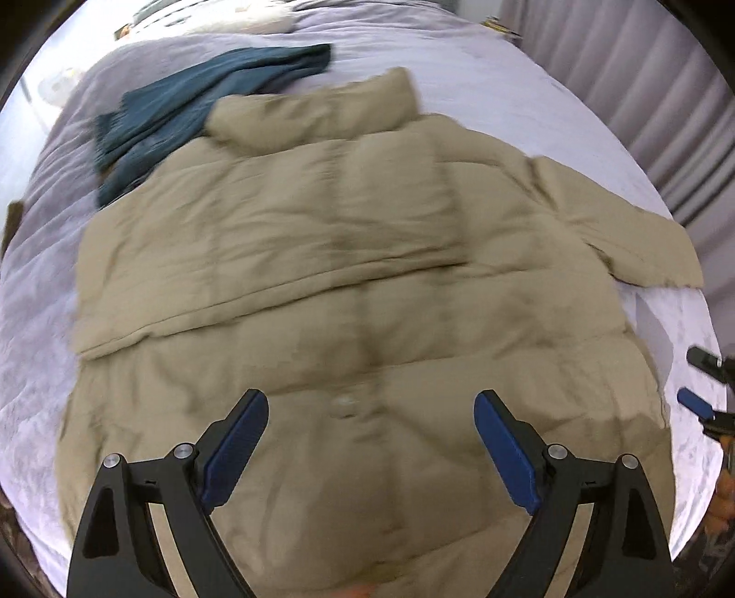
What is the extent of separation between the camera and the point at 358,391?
15.6 cm

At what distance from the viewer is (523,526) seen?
11.9 cm

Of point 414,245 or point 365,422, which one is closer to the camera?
point 365,422

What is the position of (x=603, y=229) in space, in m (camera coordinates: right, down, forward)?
(0.236, -0.082, 0.202)

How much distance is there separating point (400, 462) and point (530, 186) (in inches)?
9.85

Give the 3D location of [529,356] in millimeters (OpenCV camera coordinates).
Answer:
(104, 29, 160)

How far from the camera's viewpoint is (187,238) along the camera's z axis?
0.593 feet

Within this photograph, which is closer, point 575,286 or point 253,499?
point 253,499

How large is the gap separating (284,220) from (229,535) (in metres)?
0.197

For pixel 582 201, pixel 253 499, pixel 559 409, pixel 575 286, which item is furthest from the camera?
pixel 582 201

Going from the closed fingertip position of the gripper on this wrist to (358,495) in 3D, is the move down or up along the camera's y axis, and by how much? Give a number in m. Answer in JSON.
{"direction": "down", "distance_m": 0.061}

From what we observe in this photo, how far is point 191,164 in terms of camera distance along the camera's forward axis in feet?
0.673

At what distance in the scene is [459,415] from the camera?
0.147m

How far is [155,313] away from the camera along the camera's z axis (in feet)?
0.536

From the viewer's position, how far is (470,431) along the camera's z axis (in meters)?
0.143

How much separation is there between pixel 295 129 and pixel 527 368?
273 millimetres

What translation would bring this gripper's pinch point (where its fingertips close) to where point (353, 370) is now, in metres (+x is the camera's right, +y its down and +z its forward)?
(-0.008, -0.001, 0.030)

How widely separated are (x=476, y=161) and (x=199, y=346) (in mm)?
268

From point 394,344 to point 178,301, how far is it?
15.1 centimetres

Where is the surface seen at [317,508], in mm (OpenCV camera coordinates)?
(-26, 101, 118)

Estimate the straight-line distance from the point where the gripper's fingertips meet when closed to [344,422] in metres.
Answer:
0.033

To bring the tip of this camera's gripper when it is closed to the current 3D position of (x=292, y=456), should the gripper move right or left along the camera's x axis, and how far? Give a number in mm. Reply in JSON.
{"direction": "left", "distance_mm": 40}

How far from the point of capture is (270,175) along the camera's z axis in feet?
0.644

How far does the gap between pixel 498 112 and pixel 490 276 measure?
36.4cm

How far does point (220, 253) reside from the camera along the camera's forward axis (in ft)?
0.568

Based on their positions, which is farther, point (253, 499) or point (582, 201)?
point (582, 201)

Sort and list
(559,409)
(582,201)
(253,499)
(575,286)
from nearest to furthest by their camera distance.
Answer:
1. (253,499)
2. (559,409)
3. (575,286)
4. (582,201)
